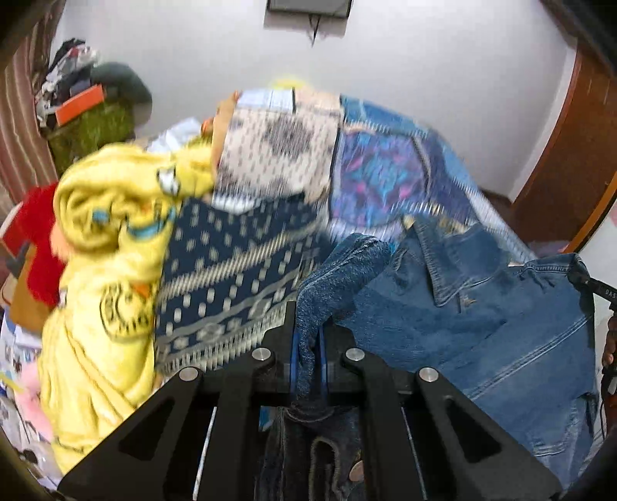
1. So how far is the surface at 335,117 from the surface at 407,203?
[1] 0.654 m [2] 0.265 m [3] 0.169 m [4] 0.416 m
2
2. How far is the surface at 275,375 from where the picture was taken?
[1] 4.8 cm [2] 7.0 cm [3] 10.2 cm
2
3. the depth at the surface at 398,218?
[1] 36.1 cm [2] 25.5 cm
1
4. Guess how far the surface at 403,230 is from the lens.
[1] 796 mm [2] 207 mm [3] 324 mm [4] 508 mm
3
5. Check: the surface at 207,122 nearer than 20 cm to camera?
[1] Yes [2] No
2
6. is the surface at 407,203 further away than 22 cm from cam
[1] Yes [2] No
1
